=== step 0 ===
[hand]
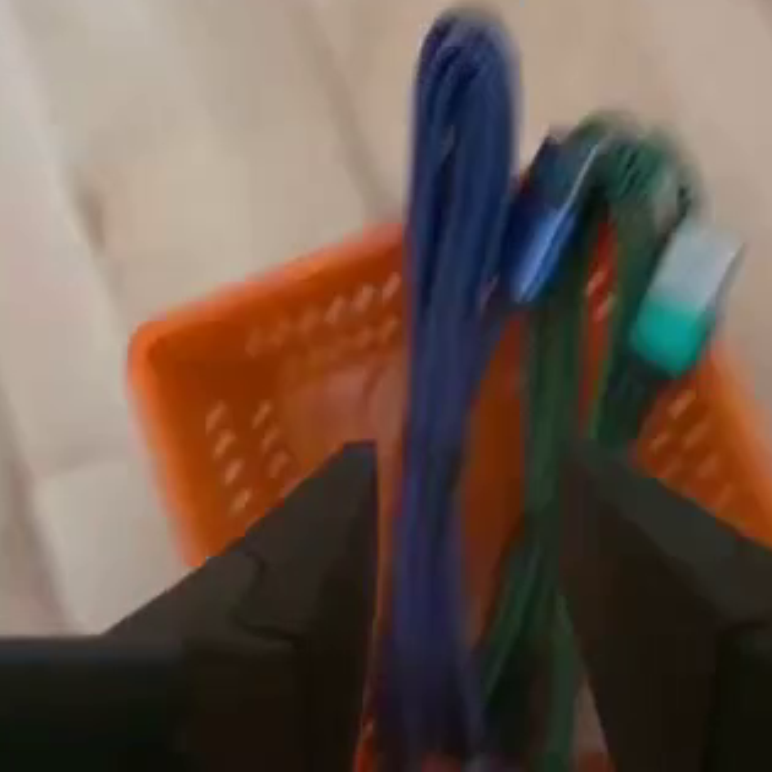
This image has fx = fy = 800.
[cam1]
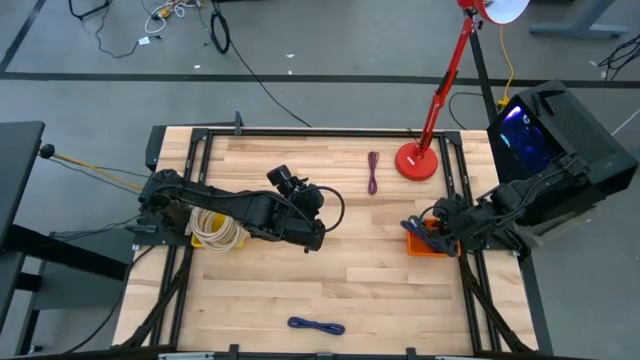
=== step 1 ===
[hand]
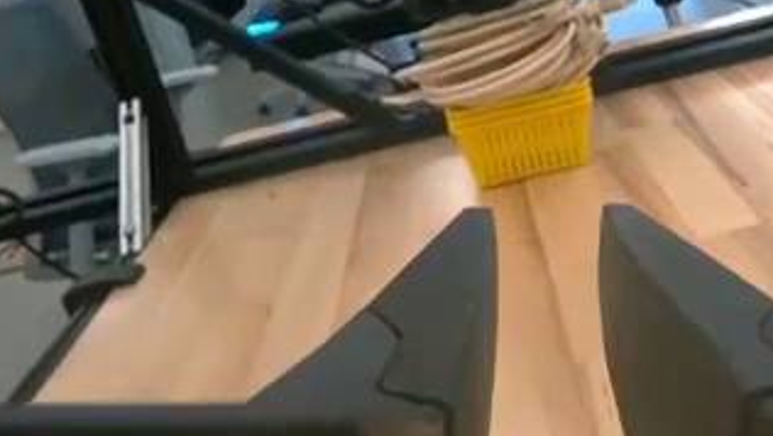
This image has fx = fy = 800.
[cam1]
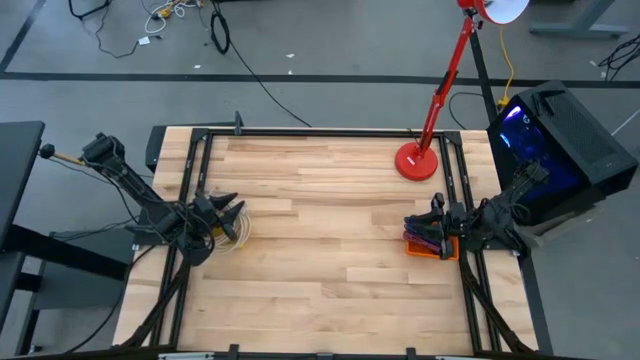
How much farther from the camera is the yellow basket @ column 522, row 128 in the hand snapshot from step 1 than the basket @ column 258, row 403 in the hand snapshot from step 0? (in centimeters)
42.3 cm
